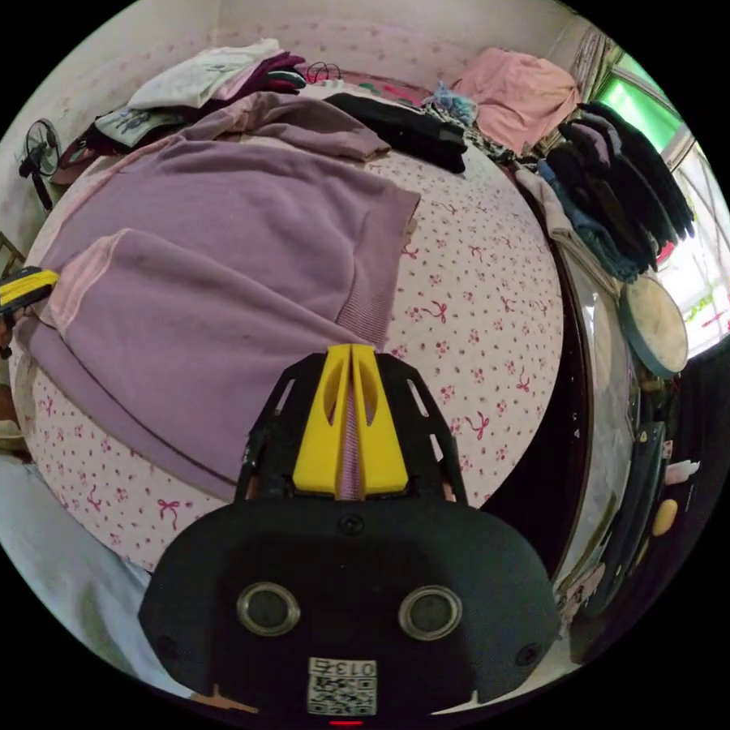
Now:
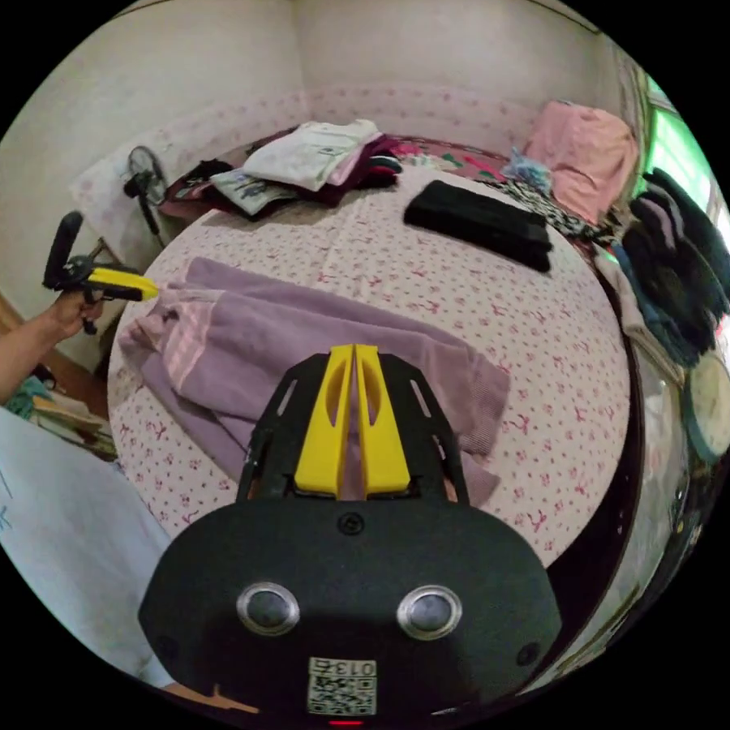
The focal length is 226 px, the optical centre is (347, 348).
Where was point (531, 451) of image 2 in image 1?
[455, 342]
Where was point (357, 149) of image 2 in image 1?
[252, 65]
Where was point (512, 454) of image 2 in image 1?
[430, 346]
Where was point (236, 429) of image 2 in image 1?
[102, 366]
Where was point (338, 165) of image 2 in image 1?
[228, 80]
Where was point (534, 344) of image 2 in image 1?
[445, 232]
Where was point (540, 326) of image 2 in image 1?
[452, 217]
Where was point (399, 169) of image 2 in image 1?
[301, 84]
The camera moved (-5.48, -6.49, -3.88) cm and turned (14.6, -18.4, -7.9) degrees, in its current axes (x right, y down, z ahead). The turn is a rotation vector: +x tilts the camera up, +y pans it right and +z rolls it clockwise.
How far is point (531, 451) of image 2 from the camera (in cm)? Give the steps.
Match in image 1: (455, 342)
Lens distortion: too large to triangulate
Depth ≈ 21.8 cm
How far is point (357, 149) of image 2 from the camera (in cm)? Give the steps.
Match in image 1: (252, 65)
Lens distortion: too large to triangulate
Depth ≈ 49.6 cm
